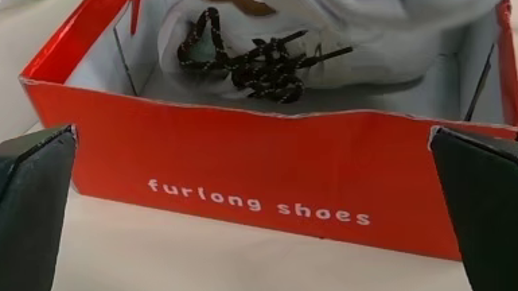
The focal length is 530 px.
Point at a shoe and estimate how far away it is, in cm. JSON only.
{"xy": [225, 43], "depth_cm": 27.7}
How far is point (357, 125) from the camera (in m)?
0.18
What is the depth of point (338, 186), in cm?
20.2
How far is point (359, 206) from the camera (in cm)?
20.7
